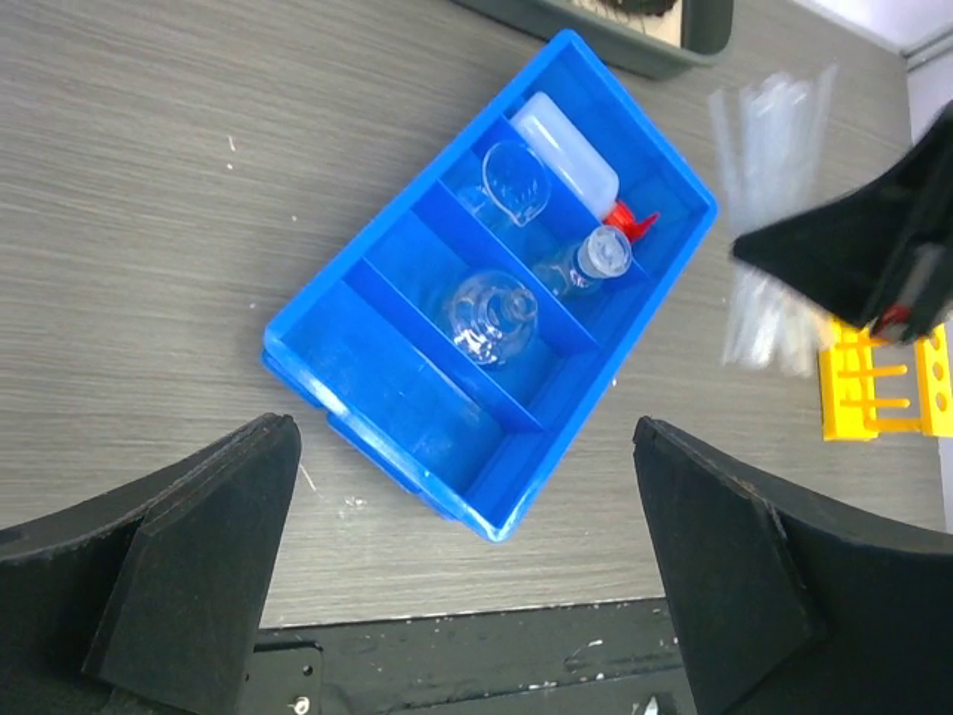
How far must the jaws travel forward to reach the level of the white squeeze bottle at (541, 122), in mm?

It's 357 millimeters.

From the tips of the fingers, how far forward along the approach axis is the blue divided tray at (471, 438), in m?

Roughly 0.167 meters.

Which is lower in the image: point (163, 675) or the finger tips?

In the image, point (163, 675) appears lower than the finger tips.

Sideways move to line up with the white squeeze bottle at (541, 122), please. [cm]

5.6 centimeters to the right, more or less.

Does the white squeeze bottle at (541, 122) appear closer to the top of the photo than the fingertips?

Yes.

